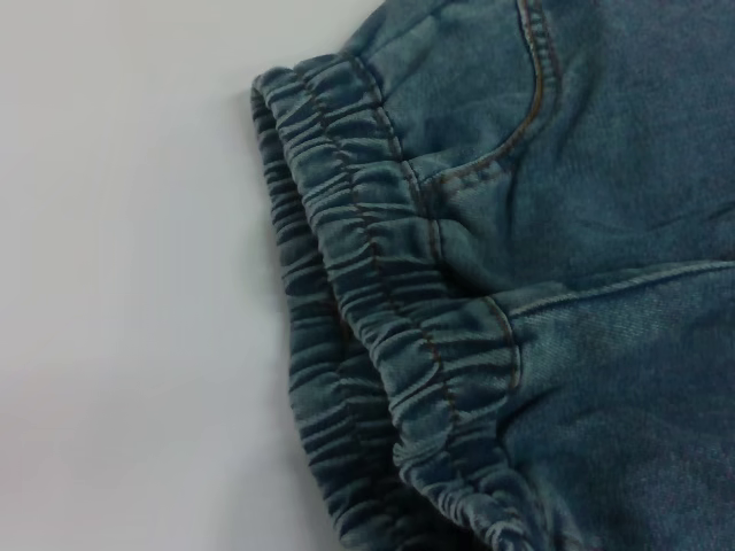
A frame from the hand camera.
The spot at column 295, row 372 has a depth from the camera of 21.6 centimeters.
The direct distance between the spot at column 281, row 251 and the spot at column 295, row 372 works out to 3.9 centimeters.
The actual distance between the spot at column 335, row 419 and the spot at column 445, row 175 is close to 8.6 centimeters.
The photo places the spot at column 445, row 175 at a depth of 22.9 centimeters.
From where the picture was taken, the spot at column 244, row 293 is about 23.1 centimeters away.
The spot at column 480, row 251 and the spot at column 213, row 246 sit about 8.9 centimeters from each other.
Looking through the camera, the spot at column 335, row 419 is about 20.7 centimeters away.
